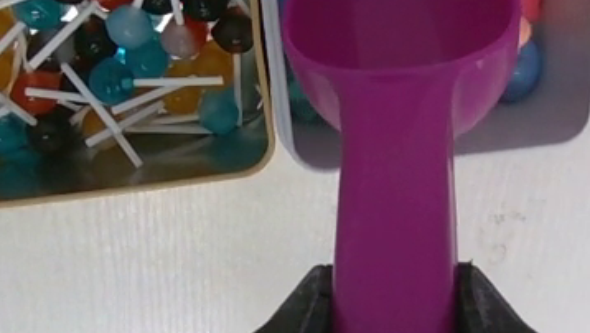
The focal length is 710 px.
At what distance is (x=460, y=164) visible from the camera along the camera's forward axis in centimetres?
28.5

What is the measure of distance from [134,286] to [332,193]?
8.8cm

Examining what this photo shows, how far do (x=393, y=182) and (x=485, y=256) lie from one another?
20.2cm

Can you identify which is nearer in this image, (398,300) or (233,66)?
(398,300)

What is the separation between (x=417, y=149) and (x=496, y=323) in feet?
0.105

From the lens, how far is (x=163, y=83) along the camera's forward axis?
24.3 centimetres

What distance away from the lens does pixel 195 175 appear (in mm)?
226

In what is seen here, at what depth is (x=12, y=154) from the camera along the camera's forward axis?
0.844 feet

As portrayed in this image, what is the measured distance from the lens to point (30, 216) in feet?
0.918

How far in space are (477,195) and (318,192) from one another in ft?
0.219

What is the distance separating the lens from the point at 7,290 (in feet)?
0.959

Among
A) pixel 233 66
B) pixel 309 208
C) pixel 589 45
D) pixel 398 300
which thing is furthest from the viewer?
pixel 309 208

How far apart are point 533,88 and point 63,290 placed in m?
0.196

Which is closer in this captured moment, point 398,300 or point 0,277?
point 398,300

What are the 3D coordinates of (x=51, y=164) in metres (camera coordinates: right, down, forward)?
(-0.078, 0.000, 0.248)

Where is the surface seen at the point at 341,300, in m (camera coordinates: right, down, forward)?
(0.008, 0.022, 0.115)

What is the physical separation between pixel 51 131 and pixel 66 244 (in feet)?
0.182

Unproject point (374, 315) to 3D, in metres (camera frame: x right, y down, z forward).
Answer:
(0.013, 0.024, 0.114)

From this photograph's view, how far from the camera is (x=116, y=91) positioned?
240mm

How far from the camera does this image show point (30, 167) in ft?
0.811

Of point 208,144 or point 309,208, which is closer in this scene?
point 208,144

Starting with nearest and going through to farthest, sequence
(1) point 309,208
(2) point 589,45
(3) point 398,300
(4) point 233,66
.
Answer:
(3) point 398,300 → (2) point 589,45 → (4) point 233,66 → (1) point 309,208

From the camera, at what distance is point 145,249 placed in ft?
0.950
